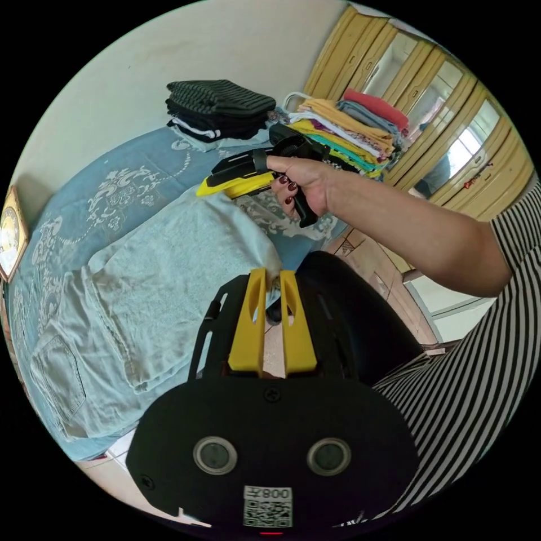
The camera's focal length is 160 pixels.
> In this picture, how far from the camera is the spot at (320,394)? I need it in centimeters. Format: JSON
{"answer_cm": 5}
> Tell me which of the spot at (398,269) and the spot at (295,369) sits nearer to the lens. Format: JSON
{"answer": "spot at (295,369)"}
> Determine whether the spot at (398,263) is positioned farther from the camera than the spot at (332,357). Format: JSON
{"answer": true}
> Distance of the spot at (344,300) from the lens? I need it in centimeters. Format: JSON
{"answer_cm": 30}
